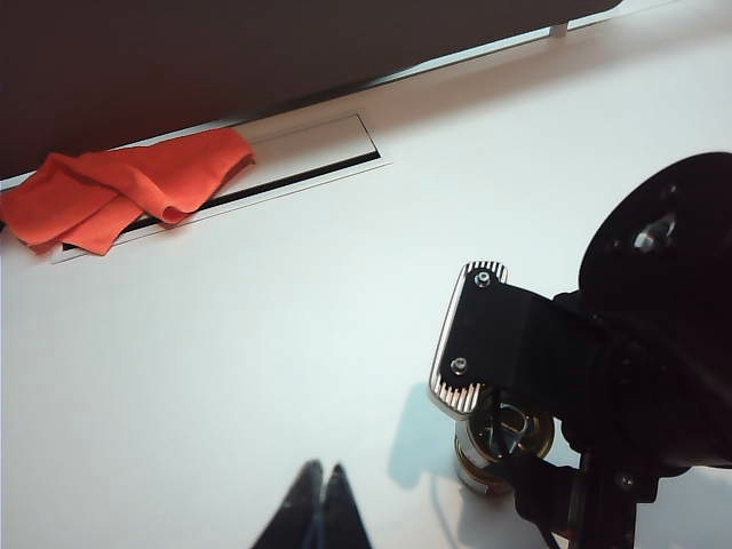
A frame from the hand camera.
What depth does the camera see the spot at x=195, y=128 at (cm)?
67.4 centimeters

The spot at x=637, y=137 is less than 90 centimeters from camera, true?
yes

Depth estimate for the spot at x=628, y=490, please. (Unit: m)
0.236 meters

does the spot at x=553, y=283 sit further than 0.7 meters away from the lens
no

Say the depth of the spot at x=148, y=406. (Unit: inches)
18.0 inches

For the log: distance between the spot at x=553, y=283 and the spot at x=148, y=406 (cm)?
38.4 centimeters

